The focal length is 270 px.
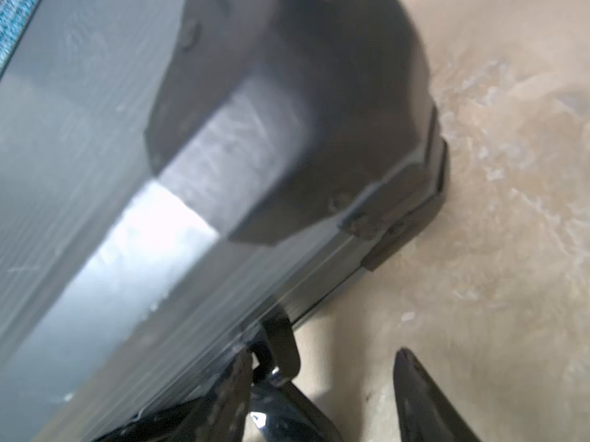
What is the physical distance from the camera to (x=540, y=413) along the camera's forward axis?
0.09 m

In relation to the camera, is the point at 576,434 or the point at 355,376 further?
the point at 355,376

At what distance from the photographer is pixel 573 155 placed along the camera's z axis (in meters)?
0.09

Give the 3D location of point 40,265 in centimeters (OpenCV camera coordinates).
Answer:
(-6.5, 1.1, 7.9)

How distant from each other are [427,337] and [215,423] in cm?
8.3

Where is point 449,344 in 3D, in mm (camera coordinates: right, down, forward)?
(62, 45, 103)

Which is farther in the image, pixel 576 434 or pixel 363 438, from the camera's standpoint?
pixel 363 438

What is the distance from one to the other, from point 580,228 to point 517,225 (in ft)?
0.06

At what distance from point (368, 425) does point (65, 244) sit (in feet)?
0.41

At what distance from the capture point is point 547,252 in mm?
89

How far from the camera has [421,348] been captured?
0.357 feet

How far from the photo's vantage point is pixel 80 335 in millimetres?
68

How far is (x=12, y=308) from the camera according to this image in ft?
0.27

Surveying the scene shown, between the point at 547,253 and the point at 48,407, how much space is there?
0.16 m

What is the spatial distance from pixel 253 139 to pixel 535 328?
4.40 inches

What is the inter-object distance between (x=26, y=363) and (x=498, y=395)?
5.55 inches

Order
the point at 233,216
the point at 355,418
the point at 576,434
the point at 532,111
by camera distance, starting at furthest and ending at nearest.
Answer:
the point at 355,418 > the point at 532,111 > the point at 576,434 > the point at 233,216

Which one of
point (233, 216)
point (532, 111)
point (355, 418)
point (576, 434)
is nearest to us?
point (233, 216)

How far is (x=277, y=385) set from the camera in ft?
0.32

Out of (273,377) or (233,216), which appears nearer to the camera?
(233,216)

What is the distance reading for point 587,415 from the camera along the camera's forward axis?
0.257 ft

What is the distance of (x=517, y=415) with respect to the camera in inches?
3.47

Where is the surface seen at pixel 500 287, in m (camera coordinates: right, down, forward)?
(0.078, 0.024, 0.096)
